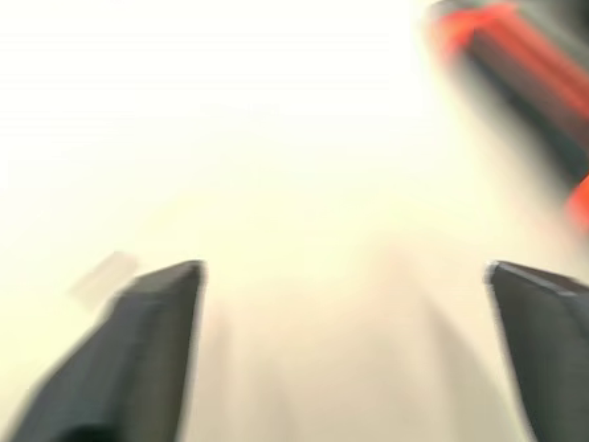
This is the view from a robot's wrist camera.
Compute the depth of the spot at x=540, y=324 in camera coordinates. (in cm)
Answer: I'd say 8.2 cm.
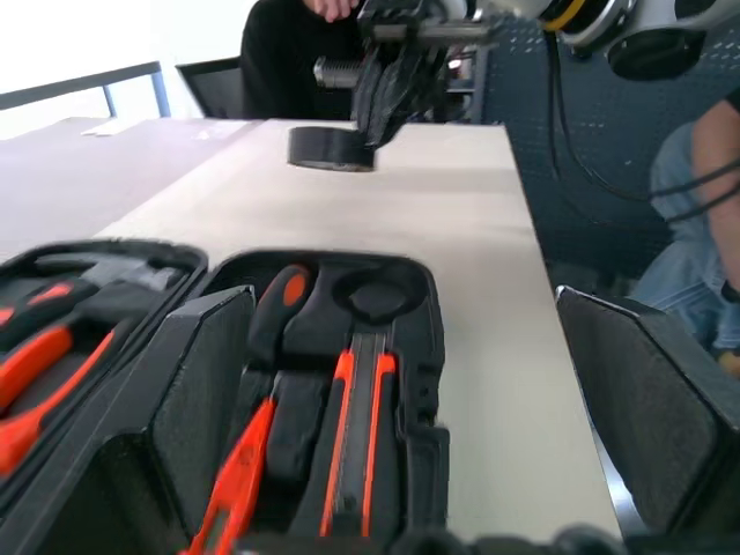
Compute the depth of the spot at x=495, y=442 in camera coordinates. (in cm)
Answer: I'd say 21.1 cm.
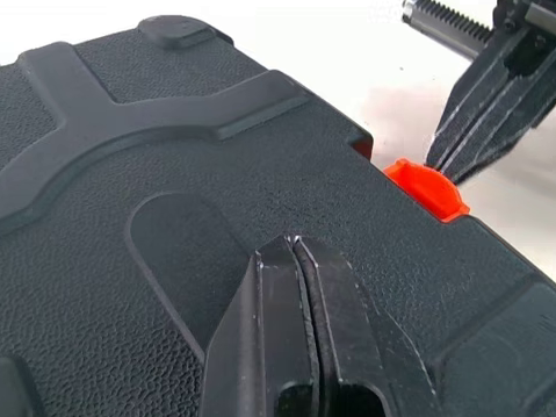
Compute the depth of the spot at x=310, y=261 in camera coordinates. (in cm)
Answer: I'd say 7.9 cm.
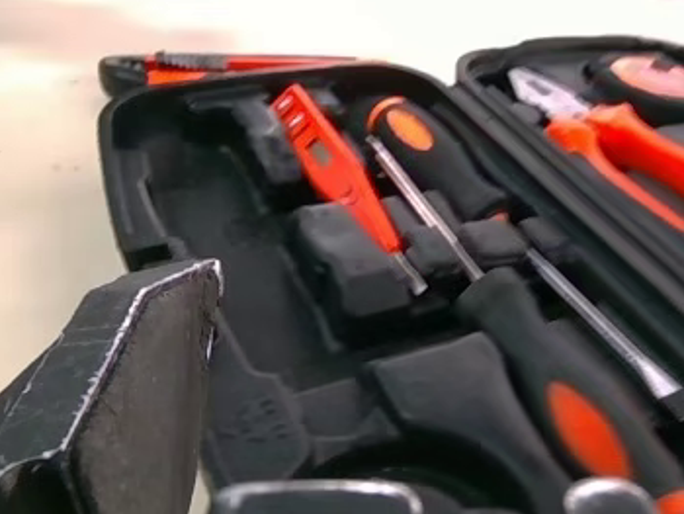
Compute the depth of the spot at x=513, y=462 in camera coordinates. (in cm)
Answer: I'd say 17.7 cm.
